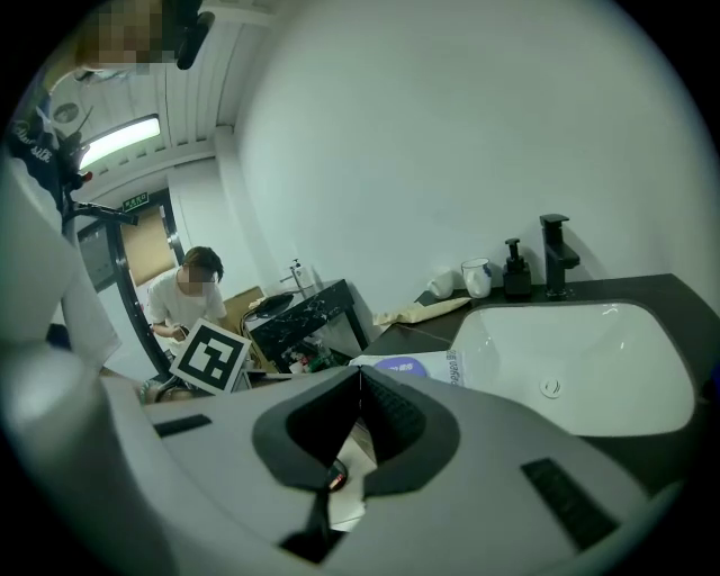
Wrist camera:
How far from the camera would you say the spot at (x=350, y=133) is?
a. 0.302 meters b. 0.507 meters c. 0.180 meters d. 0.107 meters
b
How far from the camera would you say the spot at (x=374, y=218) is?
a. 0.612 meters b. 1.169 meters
a
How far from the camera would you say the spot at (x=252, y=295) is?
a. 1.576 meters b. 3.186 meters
a
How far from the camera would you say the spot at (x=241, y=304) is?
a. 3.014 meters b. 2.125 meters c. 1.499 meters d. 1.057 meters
c
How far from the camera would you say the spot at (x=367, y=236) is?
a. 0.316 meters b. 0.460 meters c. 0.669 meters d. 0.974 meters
c
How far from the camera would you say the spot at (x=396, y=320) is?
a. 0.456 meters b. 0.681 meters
a
